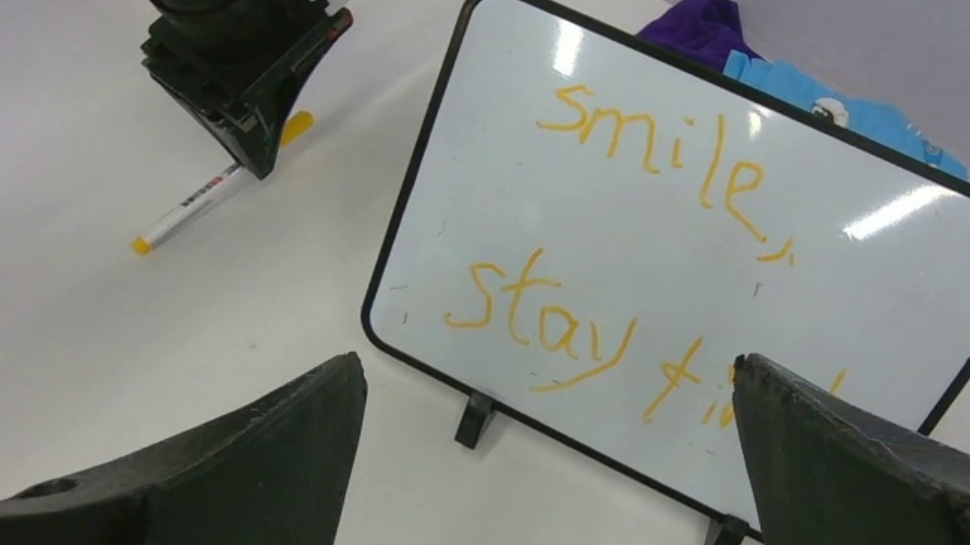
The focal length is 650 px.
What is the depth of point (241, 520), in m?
0.091
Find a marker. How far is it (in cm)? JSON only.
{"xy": [214, 192], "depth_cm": 43.1}
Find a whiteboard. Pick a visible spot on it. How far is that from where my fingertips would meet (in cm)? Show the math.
Where the fingertips would meet: pixel (546, 365), depth ~ 15.0 cm
Whiteboard: pixel (647, 229), depth ~ 32.6 cm
Forward = object depth - fingertip depth = 32.6 - 15.0 = 17.6 cm
Right of the fingertips ~ 4.9 cm
Down from the fingertips ~ -4.8 cm
Distance = sqrt(forward**2 + right**2 + down**2) = sqrt(17.6**2 + 4.9**2 + (-4.8)**2) = 18.9 cm
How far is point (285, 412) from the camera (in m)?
0.105
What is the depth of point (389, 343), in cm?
37.5
